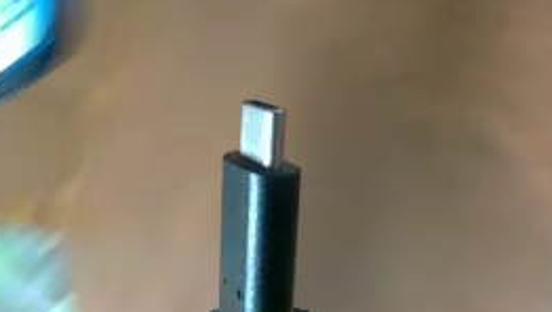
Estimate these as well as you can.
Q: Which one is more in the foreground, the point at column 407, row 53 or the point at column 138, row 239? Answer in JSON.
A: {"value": "point at column 407, row 53"}
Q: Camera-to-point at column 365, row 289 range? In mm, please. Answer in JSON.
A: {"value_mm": 378}
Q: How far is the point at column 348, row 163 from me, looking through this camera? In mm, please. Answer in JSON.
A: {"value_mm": 413}
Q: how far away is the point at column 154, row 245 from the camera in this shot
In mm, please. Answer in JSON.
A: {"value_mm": 630}
